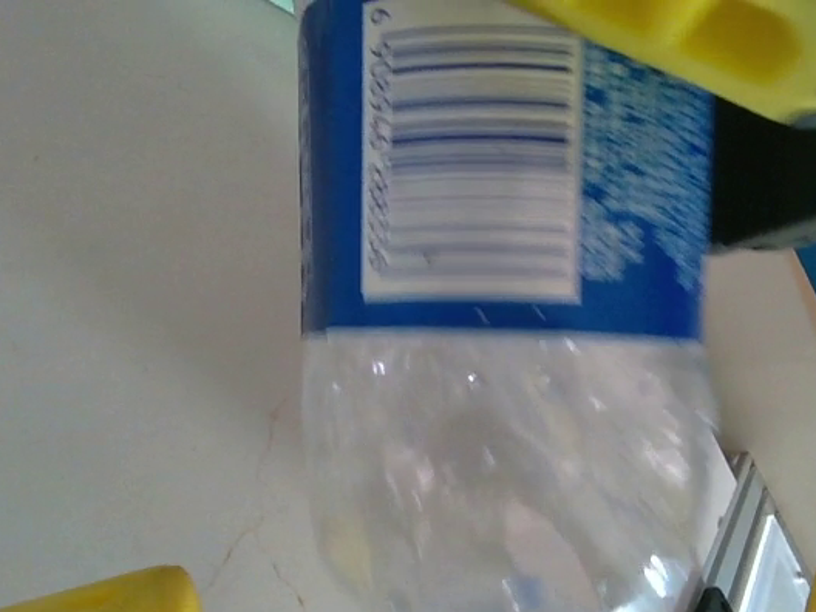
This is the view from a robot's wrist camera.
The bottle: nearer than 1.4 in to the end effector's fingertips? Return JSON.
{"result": false}
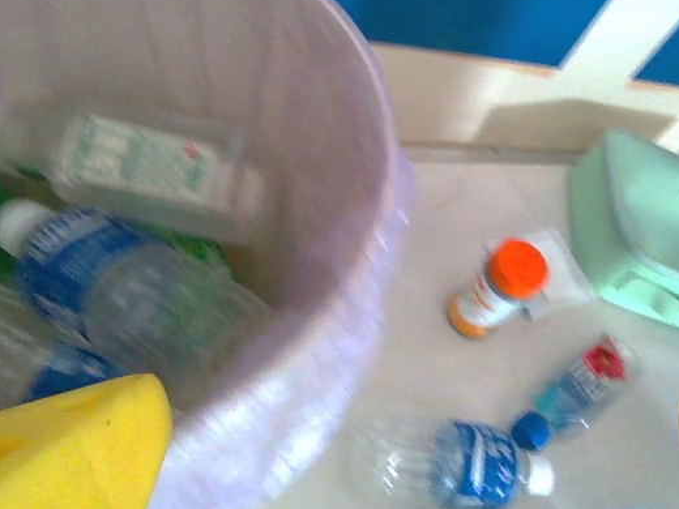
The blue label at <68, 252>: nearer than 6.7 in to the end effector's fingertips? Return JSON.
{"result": false}
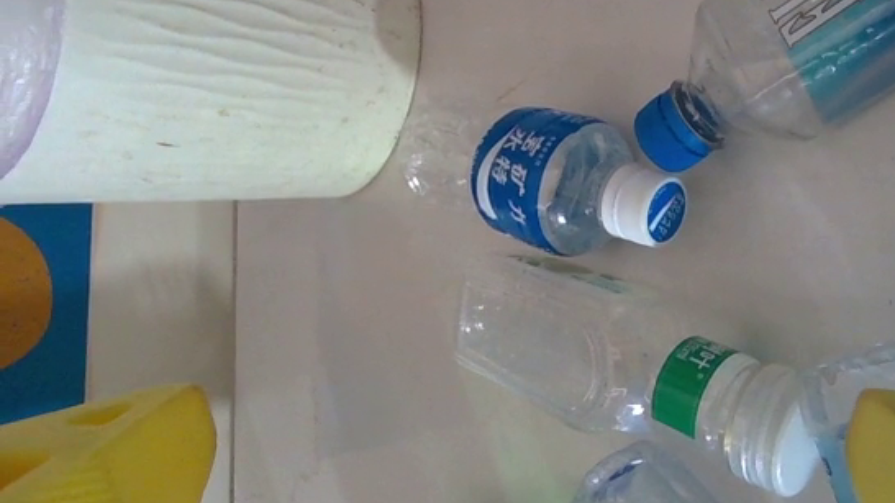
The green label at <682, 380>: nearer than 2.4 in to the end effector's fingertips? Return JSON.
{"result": false}
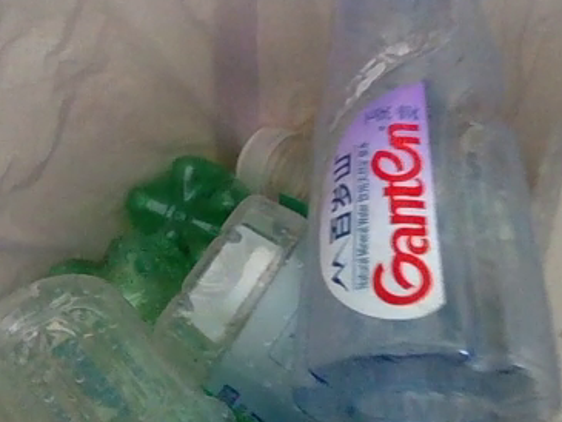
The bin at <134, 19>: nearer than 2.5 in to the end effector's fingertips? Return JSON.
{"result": false}
